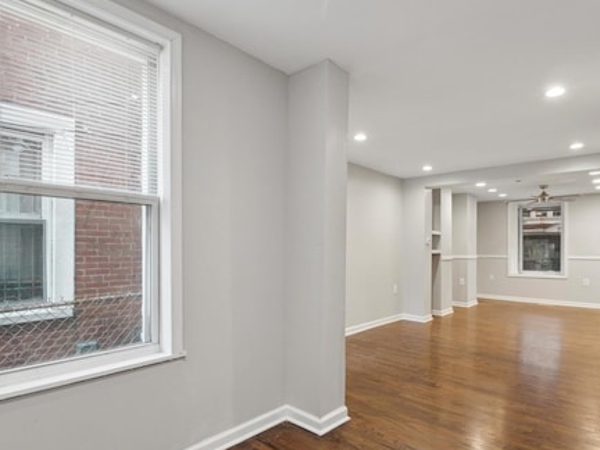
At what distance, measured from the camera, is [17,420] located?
61.7 inches

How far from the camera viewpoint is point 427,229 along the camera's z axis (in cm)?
603

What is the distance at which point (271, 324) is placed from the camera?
8.45 feet

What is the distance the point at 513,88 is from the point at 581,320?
17.4 ft

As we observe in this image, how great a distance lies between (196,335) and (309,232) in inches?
39.5

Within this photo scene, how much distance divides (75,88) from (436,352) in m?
4.27

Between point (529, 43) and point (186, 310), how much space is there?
2699 mm

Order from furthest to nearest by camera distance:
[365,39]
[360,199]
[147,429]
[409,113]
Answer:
1. [360,199]
2. [409,113]
3. [365,39]
4. [147,429]

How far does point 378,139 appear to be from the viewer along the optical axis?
4.24 metres

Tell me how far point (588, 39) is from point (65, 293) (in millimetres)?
3312

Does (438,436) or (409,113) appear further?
(409,113)

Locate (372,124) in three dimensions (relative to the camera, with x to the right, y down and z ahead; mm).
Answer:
(794, -1050, 3751)

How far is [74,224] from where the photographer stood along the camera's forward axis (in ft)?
6.16

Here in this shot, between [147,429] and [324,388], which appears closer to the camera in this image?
[147,429]

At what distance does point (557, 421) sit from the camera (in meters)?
2.37

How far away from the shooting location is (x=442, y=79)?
2.73m

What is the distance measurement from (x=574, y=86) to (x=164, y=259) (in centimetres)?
330

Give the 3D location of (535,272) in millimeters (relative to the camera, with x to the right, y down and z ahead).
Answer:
(5706, 1171, 7934)

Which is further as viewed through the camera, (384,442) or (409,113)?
(409,113)

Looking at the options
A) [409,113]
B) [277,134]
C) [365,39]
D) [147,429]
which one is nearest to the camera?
[147,429]

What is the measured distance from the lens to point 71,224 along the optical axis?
1.87 metres

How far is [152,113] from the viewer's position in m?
2.14

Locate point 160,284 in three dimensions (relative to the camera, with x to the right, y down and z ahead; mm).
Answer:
(-793, 352, 2103)
